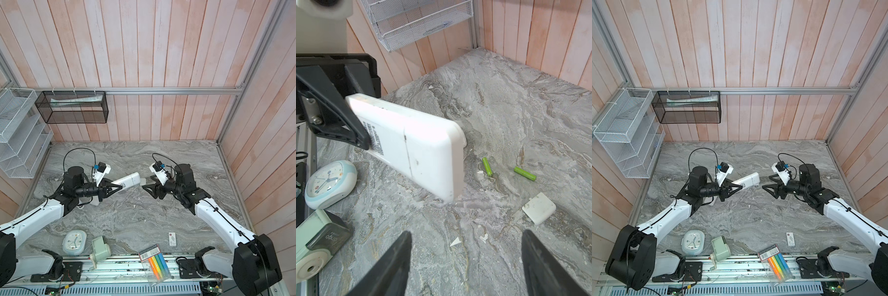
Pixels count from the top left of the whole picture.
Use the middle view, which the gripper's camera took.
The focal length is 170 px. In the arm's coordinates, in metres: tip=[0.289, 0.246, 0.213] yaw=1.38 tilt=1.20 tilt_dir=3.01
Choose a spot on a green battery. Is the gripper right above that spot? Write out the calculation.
Green battery: at (487, 165)
Going straight down, the gripper lands at: (487, 277)
Offset right in the picture: about 0.018 m
Offset up in the picture: about 0.175 m
Picture right, in the arm's axes = (cos(yaw), sin(yaw)) = (cos(1.38), sin(1.38)) = (0.190, 0.982)
Picture up, in the arm's axes = (-sin(yaw), cos(yaw)) = (-0.982, 0.190)
Move = offset right * picture right + offset up * picture up = 0.018 * (0.190, 0.982) + 0.175 * (-0.982, 0.190) = (-0.168, 0.051) m
Goal = tip + move = (0.289, 0.246) + (-0.168, 0.051) = (0.121, 0.297) m
Distance to move = sqrt((-0.168)^2 + 0.051^2) = 0.176 m
Lined up (within 0.02 m)? 0.176 >= 0.02, so no
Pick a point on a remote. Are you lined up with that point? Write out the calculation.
Remote: at (414, 143)
Going straight down, the gripper lands at: (487, 277)
Offset right in the picture: about -0.027 m
Offset up in the picture: about 0.047 m
Picture right, in the arm's axes = (cos(yaw), sin(yaw)) = (cos(1.38), sin(1.38)) = (0.190, 0.982)
Picture up, in the arm's axes = (-sin(yaw), cos(yaw)) = (-0.982, 0.190)
Move = offset right * picture right + offset up * picture up = -0.027 * (0.190, 0.982) + 0.047 * (-0.982, 0.190) = (-0.051, -0.018) m
Goal = tip + move = (0.289, 0.246) + (-0.051, -0.018) = (0.238, 0.228) m
Distance to move = sqrt((-0.051)^2 + (-0.018)^2) = 0.054 m
Lined up (within 0.02 m)? 0.054 >= 0.02, so no
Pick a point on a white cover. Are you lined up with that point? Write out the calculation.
White cover: at (539, 207)
Going straight down, the gripper lands at: (487, 277)
Offset right in the picture: about 0.098 m
Offset up in the picture: about 0.086 m
Picture right, in the arm's axes = (cos(yaw), sin(yaw)) = (cos(1.38), sin(1.38)) = (0.190, 0.982)
Picture up, in the arm's axes = (-sin(yaw), cos(yaw)) = (-0.982, 0.190)
Move = offset right * picture right + offset up * picture up = 0.098 * (0.190, 0.982) + 0.086 * (-0.982, 0.190) = (-0.066, 0.113) m
Goal = tip + move = (0.289, 0.246) + (-0.066, 0.113) = (0.223, 0.359) m
Distance to move = sqrt((-0.066)^2 + 0.113^2) = 0.131 m
Lined up (within 0.02 m)? 0.131 >= 0.02, so no
